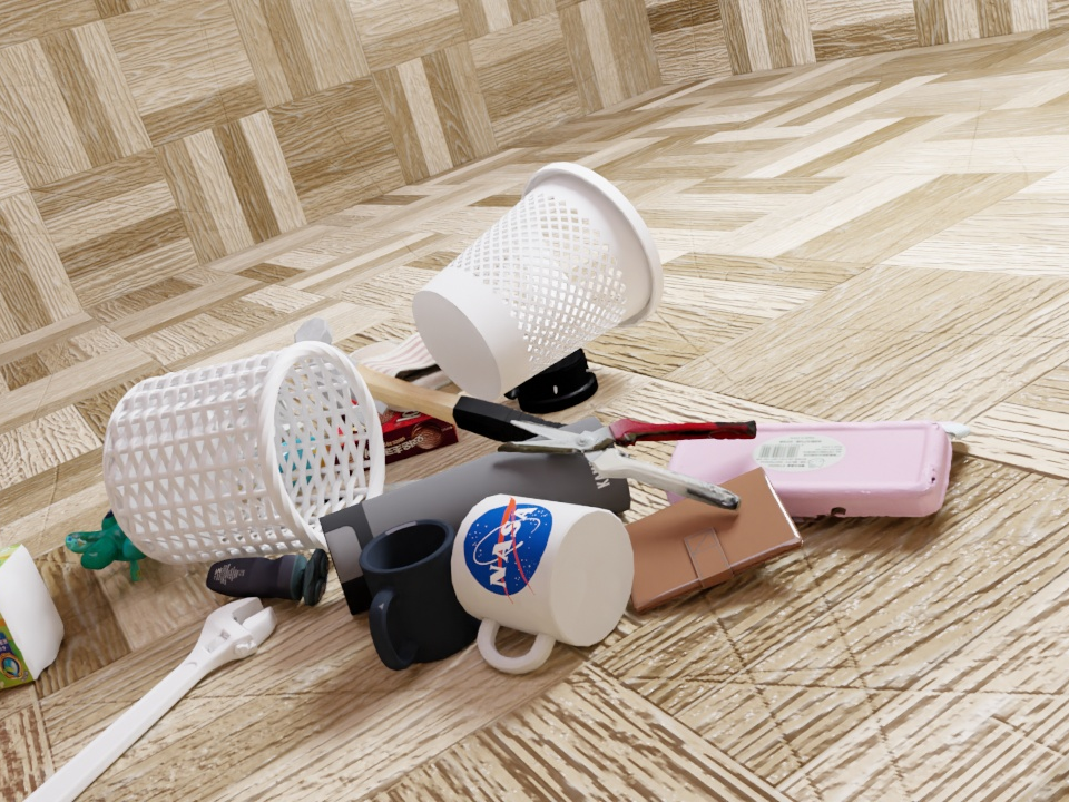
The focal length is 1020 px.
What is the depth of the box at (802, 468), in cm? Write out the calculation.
Opposite edges: (669, 468), (950, 468)
True span parallel to the image plane ≈ 21.4 cm
Span in pixels = 950 - 669 = 281 px
Distance from the camera = focal length · true span / span in pixels = 1020 · 21.4 / 281 = 77.7 cm
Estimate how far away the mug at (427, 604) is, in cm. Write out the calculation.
Opposite edges: (396, 527), (434, 661)
True span parallel to the image plane ≈ 9.9 cm
Span in pixels = √((434 - 396)² + (661 - 527)²) = 139 px
Distance from the camera = focal length · true span / span in pixels = 1020 · 9.9 / 139 = 72.6 cm
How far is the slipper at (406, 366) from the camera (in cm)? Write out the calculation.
Opposite edges: (376, 342), (410, 411)
True span parallel to the image plane ≈ 8.9 cm
Span in pixels = √((410 - 376)² + (411 - 342)²) = 77 px
Distance from the camera = focal length · true span / span in pixels = 1020 · 8.9 / 77 = 117.9 cm
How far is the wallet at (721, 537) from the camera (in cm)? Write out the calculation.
Opposite edges: (631, 595), (795, 526)
True span parallel to the image plane ≈ 12.6 cm
Span in pixels = √((795 - 631)² + (595 - 526)²) = 178 px
Distance from the camera = focal length · true span / span in pixels = 1020 · 12.6 / 178 = 72.2 cm
